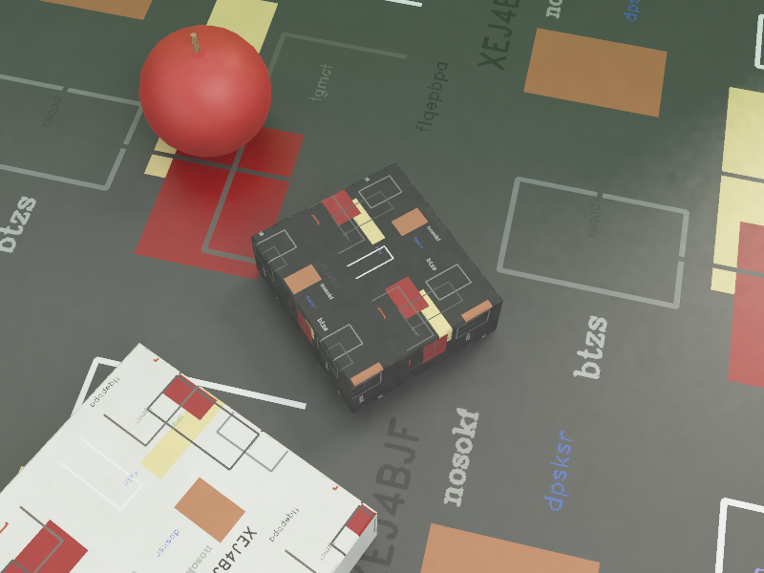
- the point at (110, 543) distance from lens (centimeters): 37.1
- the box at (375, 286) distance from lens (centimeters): 42.7
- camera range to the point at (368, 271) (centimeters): 43.0
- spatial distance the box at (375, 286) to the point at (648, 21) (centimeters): 22.8
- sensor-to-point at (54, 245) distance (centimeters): 46.8
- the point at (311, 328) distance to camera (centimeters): 41.8
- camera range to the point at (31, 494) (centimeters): 37.9
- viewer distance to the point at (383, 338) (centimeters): 41.5
